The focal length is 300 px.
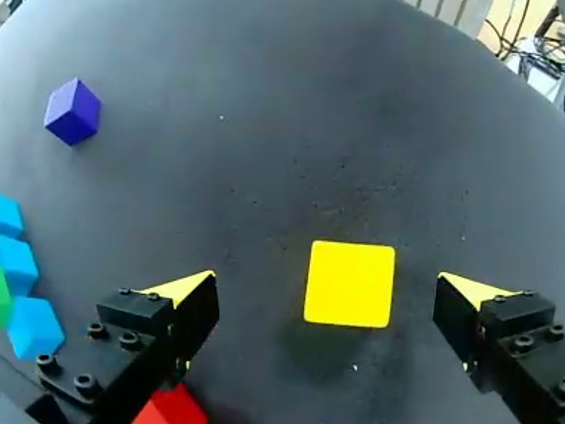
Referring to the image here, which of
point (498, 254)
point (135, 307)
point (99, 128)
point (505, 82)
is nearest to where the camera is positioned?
point (135, 307)

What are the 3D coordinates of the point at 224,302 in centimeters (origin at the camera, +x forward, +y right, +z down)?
(14.0, -2.9, 4.4)

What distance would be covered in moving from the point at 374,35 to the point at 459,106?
0.244ft

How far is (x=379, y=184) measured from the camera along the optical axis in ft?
0.47

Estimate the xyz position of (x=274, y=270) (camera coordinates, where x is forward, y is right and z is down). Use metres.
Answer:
(0.140, -0.004, 0.027)

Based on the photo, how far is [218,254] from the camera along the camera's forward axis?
146 mm

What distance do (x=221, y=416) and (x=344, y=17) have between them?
0.832 ft

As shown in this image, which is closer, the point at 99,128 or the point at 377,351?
the point at 377,351

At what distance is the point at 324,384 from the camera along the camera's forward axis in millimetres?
123

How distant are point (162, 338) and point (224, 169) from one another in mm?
101

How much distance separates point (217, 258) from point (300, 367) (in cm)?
6.5

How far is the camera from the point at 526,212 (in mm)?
123

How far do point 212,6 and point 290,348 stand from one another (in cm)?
24.4

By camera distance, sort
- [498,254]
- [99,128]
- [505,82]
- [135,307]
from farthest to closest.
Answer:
1. [99,128]
2. [505,82]
3. [498,254]
4. [135,307]

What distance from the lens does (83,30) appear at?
0.749 ft

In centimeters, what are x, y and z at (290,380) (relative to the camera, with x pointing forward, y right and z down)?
(12.6, 0.1, 7.9)

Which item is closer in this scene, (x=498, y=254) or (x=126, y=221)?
(x=498, y=254)

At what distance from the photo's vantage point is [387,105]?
0.499ft

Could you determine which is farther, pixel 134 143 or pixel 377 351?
pixel 134 143

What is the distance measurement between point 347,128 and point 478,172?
2.97 inches

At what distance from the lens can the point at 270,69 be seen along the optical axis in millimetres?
170

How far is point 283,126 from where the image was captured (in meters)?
0.16

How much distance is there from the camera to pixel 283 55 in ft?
0.56
